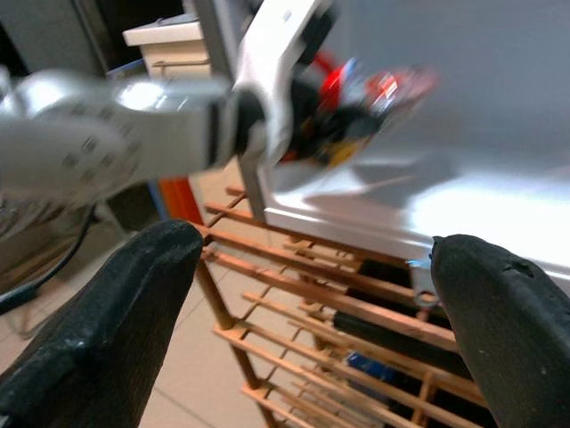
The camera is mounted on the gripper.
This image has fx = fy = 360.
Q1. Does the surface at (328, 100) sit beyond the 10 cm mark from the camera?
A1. yes

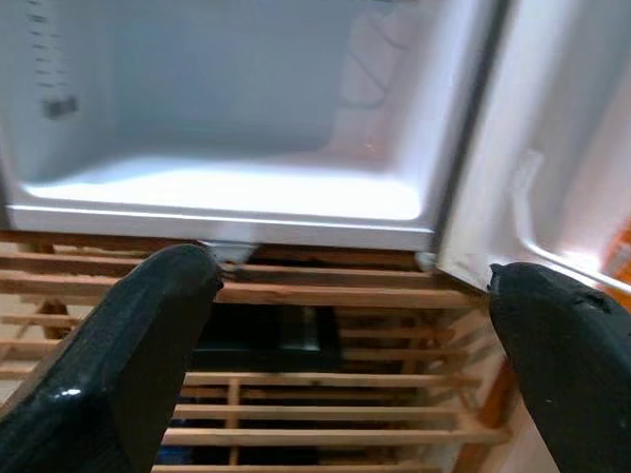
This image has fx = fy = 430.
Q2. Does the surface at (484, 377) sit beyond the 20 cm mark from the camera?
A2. yes

